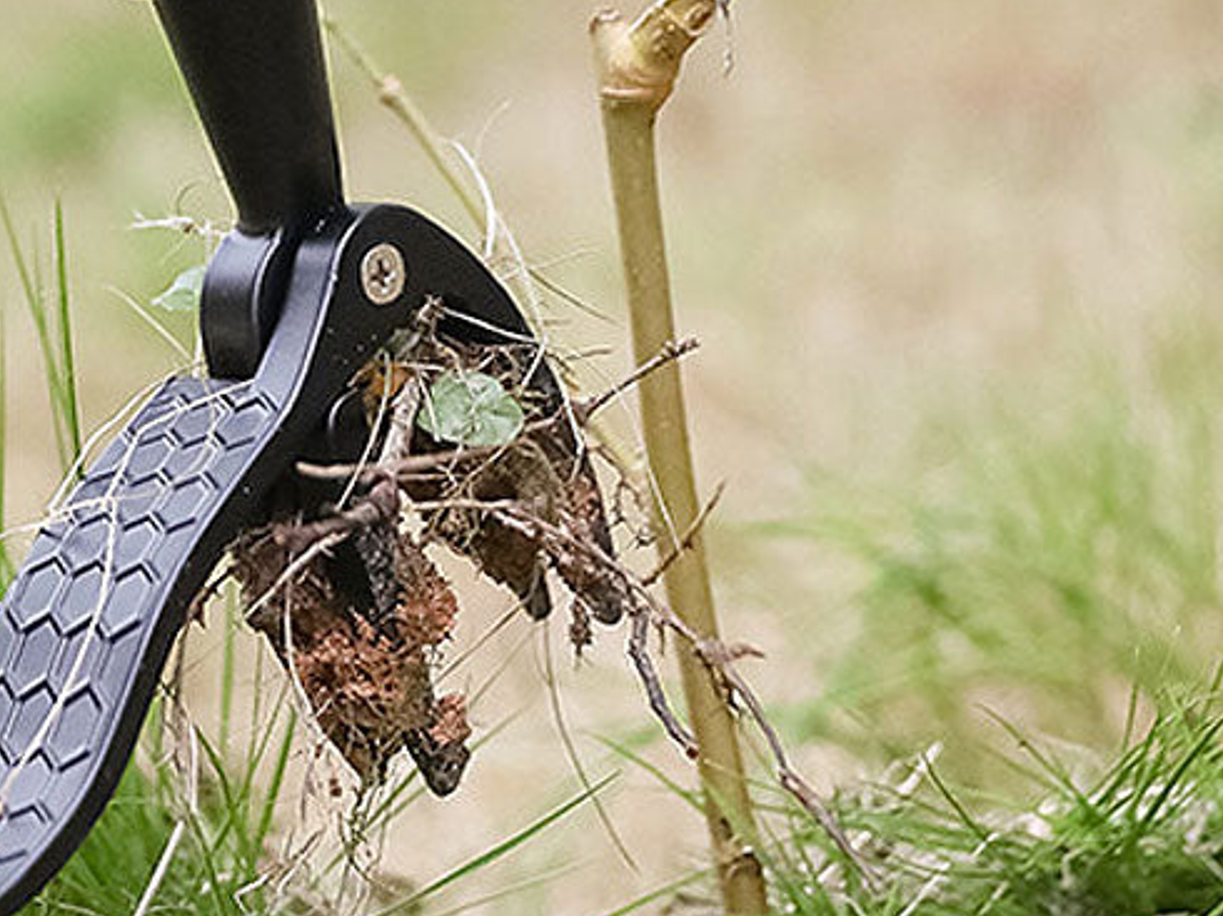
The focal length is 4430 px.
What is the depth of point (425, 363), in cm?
59.9
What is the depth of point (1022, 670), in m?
0.781
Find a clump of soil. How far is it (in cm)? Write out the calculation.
Position in the image: (390, 535)
Opposite edges: (320, 725), (545, 360)
Apparent size = √((545 - 320)² + (725 - 360)²) = 429 px
Real size ≈ 5.7 cm
Distance from the camera = focal length × real size / apparent size = 4430 × 5.7 / 429 = 58.9 cm
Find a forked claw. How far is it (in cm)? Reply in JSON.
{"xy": [131, 595], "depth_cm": 56.8}
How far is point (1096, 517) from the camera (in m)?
0.800
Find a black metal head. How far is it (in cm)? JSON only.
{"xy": [190, 438], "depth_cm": 58.7}
